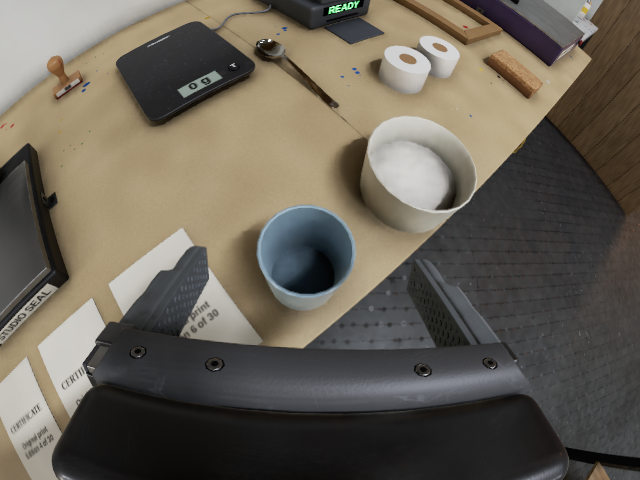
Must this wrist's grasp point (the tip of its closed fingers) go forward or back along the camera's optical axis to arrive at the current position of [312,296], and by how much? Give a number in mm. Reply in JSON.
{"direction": "forward", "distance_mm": 45}

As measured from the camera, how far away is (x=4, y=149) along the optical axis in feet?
1.058

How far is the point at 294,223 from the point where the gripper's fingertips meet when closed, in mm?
98

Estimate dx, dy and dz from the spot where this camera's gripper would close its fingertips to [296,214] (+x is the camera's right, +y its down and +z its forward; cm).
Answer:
(-1.3, -3.6, 7.8)

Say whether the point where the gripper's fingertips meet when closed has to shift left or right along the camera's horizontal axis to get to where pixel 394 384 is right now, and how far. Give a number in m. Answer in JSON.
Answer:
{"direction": "right", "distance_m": 0.022}

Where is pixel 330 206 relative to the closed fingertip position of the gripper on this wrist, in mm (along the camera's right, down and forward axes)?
(16, -52, 163)

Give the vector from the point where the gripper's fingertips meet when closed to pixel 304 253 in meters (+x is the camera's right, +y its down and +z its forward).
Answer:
(-0.010, -0.003, 0.138)

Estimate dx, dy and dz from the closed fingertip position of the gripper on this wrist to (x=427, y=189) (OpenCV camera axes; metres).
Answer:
(0.123, -0.071, 0.156)

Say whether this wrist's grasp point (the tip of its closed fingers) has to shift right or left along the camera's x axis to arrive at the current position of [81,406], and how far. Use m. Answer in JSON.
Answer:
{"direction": "left", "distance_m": 0.045}

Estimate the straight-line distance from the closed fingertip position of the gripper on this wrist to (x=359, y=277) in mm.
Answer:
145

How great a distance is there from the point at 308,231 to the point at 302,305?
66 mm

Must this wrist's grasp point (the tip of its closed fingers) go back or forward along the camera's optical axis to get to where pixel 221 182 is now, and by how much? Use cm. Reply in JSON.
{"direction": "forward", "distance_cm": 16.3}

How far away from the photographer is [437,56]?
0.398 m

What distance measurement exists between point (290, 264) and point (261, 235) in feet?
0.264

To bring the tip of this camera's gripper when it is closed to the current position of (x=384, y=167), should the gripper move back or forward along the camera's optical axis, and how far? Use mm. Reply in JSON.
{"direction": "forward", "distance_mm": 162}

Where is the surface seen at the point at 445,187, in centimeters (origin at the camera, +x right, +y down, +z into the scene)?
(14.1, -5.9, 32.2)

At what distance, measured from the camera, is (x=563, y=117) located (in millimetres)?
1624

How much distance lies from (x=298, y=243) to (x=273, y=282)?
0.301 ft

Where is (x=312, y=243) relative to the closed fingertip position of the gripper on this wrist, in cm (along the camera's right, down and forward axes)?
(-0.2, -1.3, 13.2)

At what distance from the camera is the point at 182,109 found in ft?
1.193
